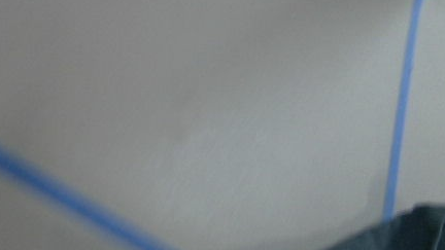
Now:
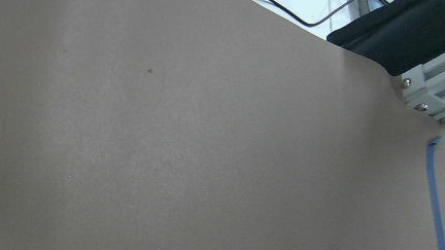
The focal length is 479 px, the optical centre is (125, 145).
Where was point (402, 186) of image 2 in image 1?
[382, 0]
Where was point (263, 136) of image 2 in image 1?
out of view
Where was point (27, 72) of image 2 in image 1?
out of view
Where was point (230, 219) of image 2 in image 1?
out of view
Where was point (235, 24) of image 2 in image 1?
out of view
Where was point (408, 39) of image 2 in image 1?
out of view
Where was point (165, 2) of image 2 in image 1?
out of view
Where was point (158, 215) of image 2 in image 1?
out of view
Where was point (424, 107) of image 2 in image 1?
out of view
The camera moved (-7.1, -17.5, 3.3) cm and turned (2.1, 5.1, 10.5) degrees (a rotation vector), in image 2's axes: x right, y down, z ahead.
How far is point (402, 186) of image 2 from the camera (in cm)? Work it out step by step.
In image 1: (382, 0)
Lens distortion: small
With the camera's turn undone = (382, 0) rotated by (-2.1, -5.1, -10.5) degrees = (300, -14)
Shift in y = -14 - 186 = -200 px
Pixels from centre = -14 - 145 = -159 px
Depth = (focal length × move down - pixels from centre × move ahead) / shift = (479 × (-17.5) - (-159) × 3.3) / (-200) = (-8382.5 - (-524.7)) / (-200) = -7857.8 / (-200) = 39.3 cm
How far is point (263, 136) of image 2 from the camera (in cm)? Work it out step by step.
In image 1: out of view, so can't triangulate
Estimated depth ≈ 34.4 cm
